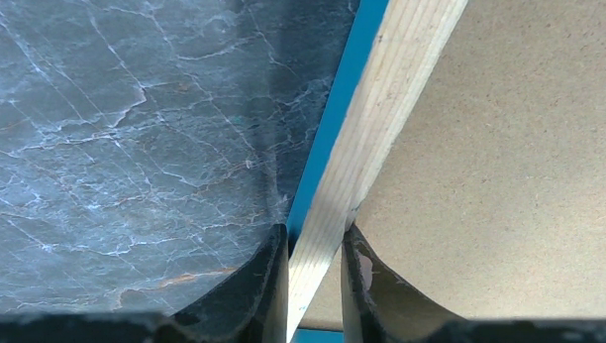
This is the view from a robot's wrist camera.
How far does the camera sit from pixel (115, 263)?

Roughly 18.5 centimeters.

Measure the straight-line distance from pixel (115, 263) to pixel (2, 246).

Roughly 4.3 centimeters.

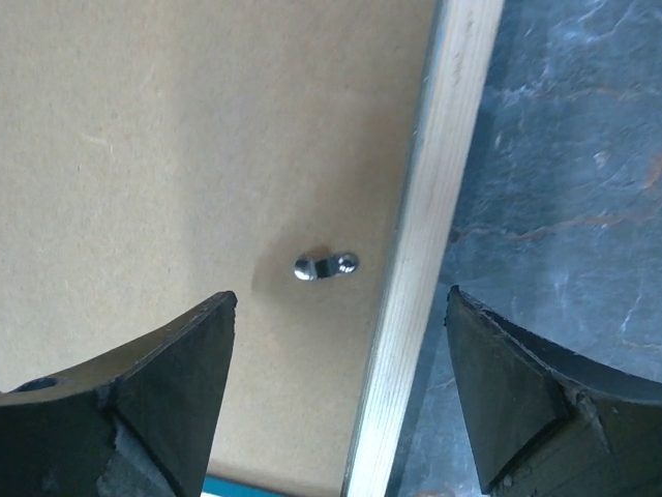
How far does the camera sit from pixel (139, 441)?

Roughly 8.0 centimeters.

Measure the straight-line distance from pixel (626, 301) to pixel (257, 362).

Roughly 13.8 centimeters.

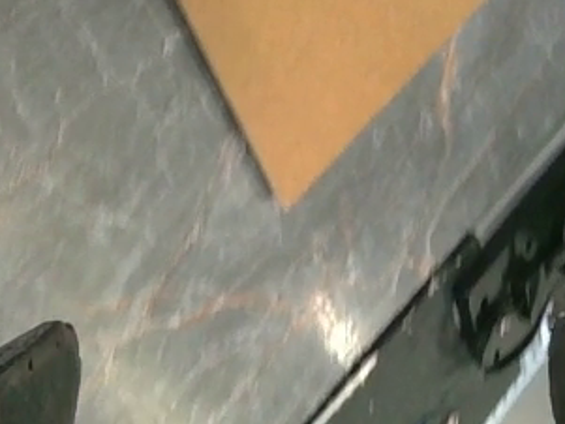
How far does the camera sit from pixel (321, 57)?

Roughly 26.3 centimeters.

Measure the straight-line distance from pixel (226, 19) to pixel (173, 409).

Roughly 12.5 centimeters.

